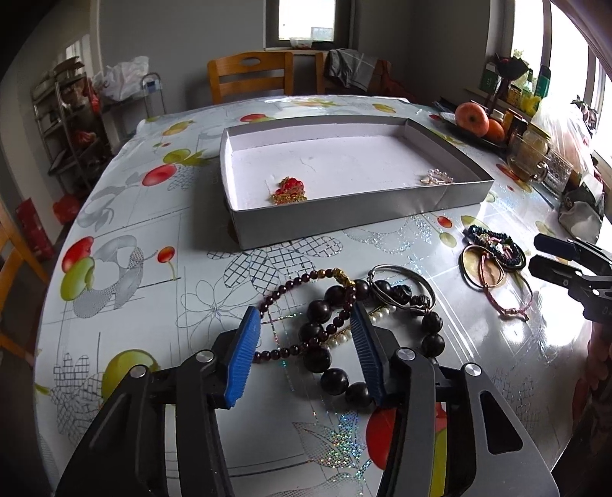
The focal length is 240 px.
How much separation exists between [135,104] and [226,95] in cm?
55.9

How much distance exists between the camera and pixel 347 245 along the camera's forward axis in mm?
183

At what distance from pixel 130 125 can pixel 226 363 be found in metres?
1.501

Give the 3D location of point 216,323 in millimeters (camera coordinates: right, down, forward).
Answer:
(-56, 44, 136)

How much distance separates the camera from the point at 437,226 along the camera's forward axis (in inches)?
7.99

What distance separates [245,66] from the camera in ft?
2.803

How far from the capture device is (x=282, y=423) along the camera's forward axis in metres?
0.099

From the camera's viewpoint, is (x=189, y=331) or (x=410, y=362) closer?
(x=410, y=362)

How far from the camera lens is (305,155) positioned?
27.8 cm

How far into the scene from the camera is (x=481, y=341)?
12.5 centimetres

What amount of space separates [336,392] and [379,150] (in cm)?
30.8

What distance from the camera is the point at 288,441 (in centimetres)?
9.2

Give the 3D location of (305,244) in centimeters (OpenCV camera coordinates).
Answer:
(0.0, -0.6, 18.1)

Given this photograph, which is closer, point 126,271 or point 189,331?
point 189,331

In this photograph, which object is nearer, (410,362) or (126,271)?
(410,362)

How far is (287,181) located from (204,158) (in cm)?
14.9

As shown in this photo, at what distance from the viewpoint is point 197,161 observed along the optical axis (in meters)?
0.279

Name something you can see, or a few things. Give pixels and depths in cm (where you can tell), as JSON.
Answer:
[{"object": "shallow grey box", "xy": [344, 222], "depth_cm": 18.6}, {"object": "clear bead bracelet", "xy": [438, 178]}, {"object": "silver bangle", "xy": [402, 273]}, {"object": "garnet bead bracelet", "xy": [298, 279]}, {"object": "dark wooden bead bracelet", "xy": [337, 294]}]
